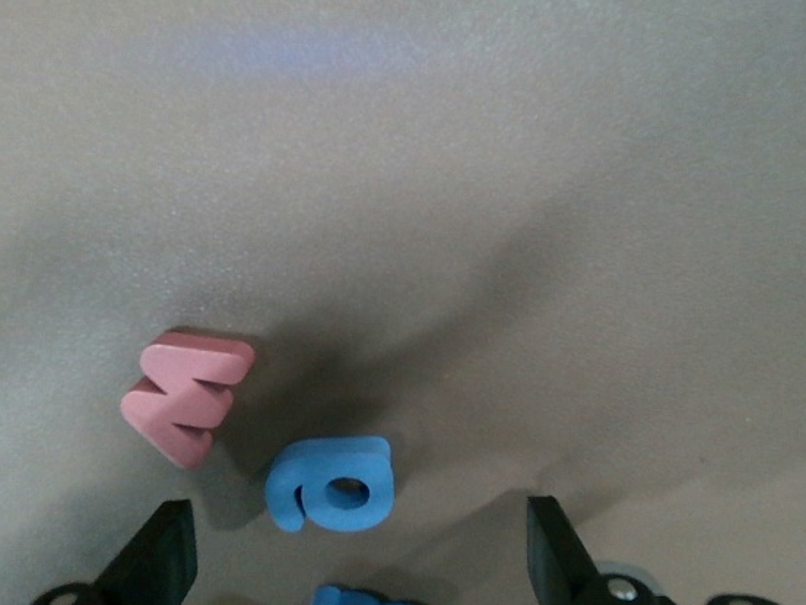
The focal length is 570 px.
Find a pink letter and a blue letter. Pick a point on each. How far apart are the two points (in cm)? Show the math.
Pink letter: at (183, 399), depth ≈ 13.6 cm
Blue letter: at (313, 472), depth ≈ 14.1 cm
Gap in the image plane ≈ 3.6 cm
Depth gap = 14.1 - 13.6 = 0.5 cm
Distance = √(gap in the image plane² + depth gap²) = √(3.6² + 0.5²) = 3.6 cm
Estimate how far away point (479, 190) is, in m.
0.127
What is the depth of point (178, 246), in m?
0.133
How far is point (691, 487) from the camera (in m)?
0.148
